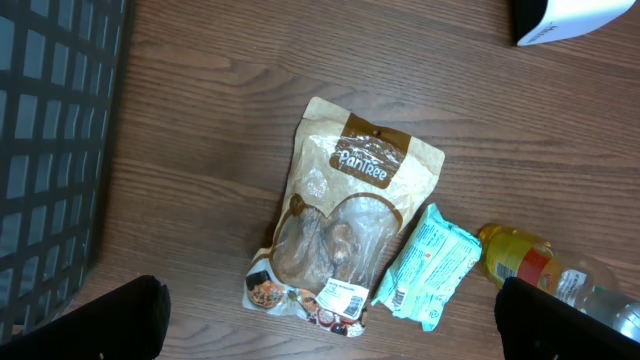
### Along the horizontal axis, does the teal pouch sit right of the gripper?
yes

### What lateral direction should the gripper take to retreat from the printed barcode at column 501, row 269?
left

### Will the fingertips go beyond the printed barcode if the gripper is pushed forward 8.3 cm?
no

